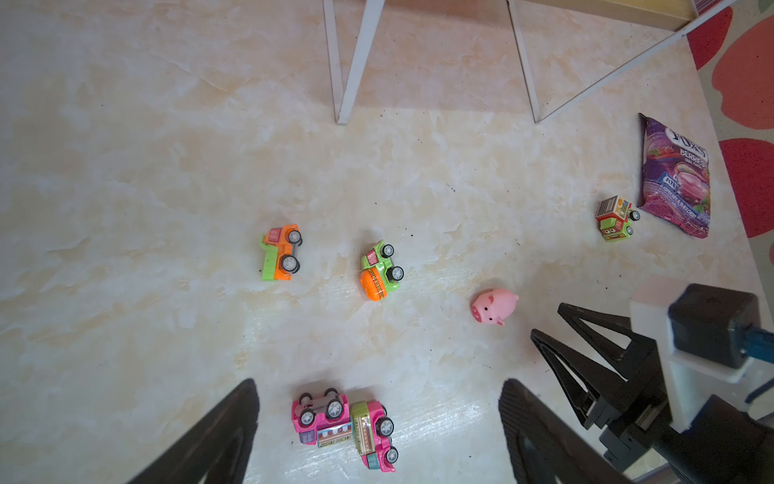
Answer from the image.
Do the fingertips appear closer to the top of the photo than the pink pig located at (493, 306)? No.
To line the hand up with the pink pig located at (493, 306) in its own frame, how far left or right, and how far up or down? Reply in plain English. Move 122 mm to the right and 104 mm down.
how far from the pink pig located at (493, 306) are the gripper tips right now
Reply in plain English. I'd put it at 229 mm.
